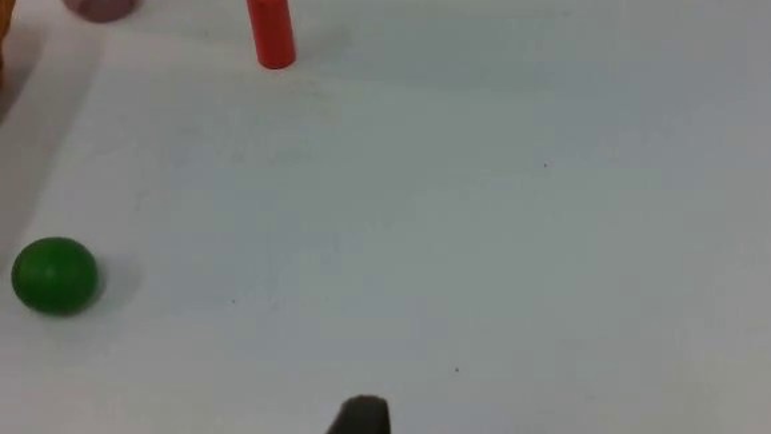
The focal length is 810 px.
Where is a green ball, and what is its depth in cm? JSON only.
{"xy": [55, 275], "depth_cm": 45.2}
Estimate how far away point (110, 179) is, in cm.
54.3
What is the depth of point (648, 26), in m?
0.651
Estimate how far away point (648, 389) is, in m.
0.440
